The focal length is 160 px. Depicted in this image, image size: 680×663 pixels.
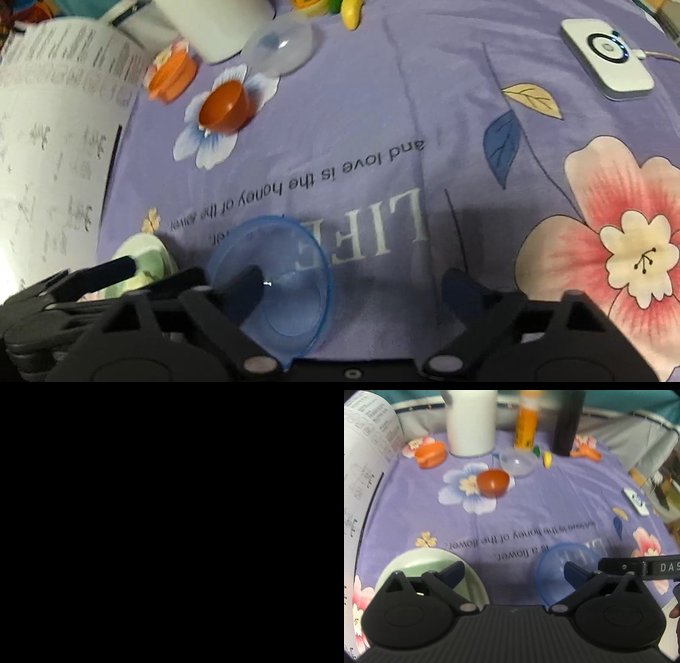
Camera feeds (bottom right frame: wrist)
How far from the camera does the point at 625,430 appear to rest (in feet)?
1.52

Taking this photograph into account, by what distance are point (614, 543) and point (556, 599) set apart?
6.77 inches

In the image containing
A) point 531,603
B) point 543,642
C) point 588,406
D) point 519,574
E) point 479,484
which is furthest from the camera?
point 588,406

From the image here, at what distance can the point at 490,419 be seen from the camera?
0.35m

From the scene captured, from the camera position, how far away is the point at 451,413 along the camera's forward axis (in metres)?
0.30

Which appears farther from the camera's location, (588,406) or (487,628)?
(588,406)

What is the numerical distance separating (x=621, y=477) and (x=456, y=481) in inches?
20.48

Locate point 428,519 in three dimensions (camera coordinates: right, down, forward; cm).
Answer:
(-16.0, -0.8, 26.6)

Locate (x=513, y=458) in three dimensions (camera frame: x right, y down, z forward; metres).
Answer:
(0.003, -0.182, 0.400)

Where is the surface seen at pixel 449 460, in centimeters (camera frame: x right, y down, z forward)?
(-17.8, -17.8, 38.6)

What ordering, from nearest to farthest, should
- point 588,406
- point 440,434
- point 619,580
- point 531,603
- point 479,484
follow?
point 619,580
point 531,603
point 479,484
point 588,406
point 440,434

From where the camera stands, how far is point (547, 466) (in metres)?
0.39

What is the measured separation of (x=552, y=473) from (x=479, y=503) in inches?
8.38

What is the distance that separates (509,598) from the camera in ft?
0.66

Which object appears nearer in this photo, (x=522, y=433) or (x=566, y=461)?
(x=522, y=433)

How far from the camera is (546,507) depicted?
30.9 cm

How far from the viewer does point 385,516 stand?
257mm

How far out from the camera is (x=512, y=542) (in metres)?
0.26

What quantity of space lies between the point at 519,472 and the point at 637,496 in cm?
36.9

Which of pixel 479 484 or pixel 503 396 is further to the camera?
pixel 503 396

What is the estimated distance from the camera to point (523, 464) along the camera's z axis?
0.39m

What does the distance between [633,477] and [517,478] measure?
0.59 metres

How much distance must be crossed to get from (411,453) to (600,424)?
0.72 m
